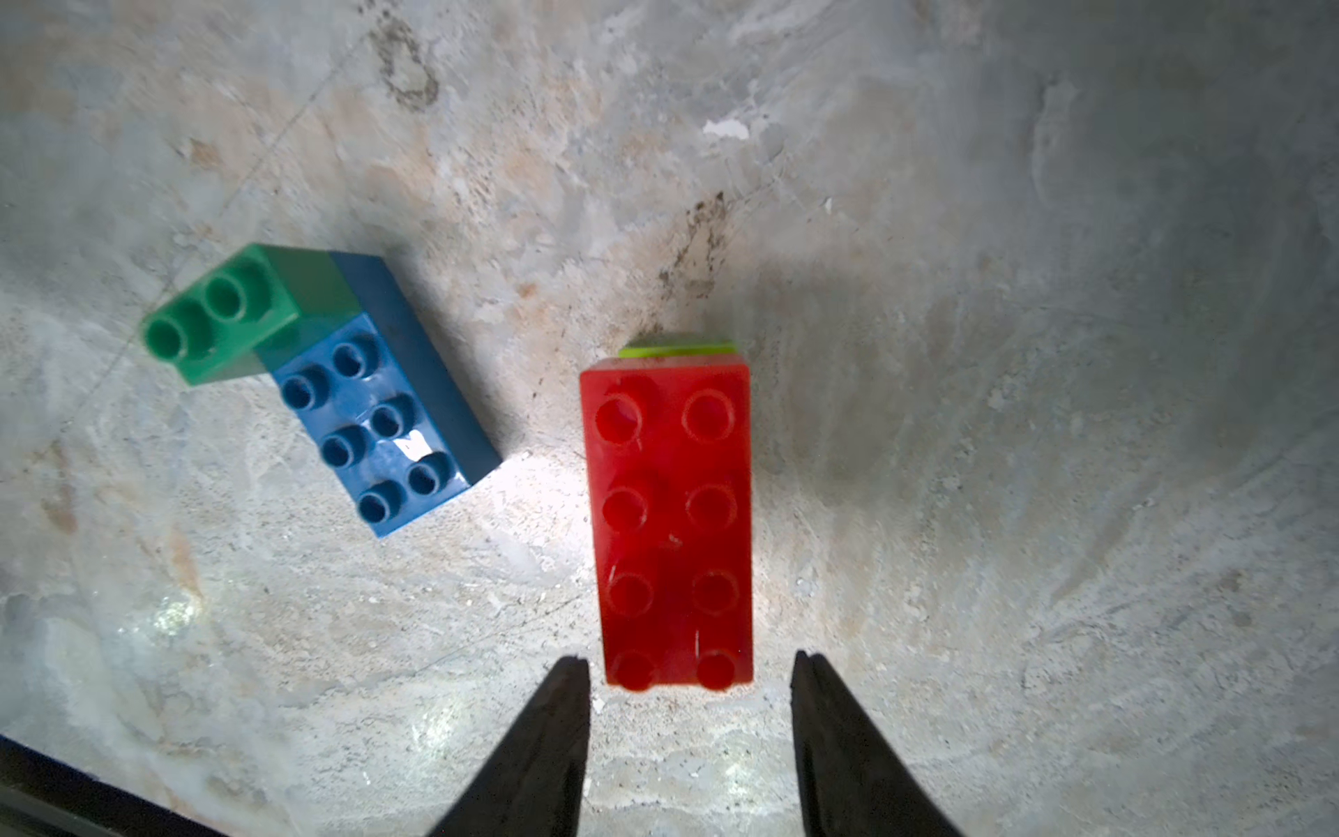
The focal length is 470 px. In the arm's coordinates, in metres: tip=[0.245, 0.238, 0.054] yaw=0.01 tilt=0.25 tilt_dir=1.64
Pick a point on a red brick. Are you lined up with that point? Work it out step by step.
Red brick: pixel (670, 529)
Where the gripper would land: (680, 659)
Gap right in the image ≈ -0.002 m
Gap up in the image ≈ 0.028 m
Image right, in the arm's axes = (cos(yaw), sin(yaw)) = (cos(0.01), sin(0.01)) = (1.000, 0.010)
Image up, in the arm's axes = (-sin(yaw), cos(yaw)) = (-0.010, 1.000)
Move = gap right · image right + gap up · image up = -0.002 · (1.000, 0.010) + 0.028 · (-0.010, 1.000) = (-0.002, 0.028) m
Target = tip + move = (0.245, 0.238) + (-0.002, 0.028) = (0.243, 0.266) m
Distance to move = √((-0.002)² + 0.028²) = 0.028 m
Lined up (within 0.02 m)? 0.028 ≥ 0.02, so no
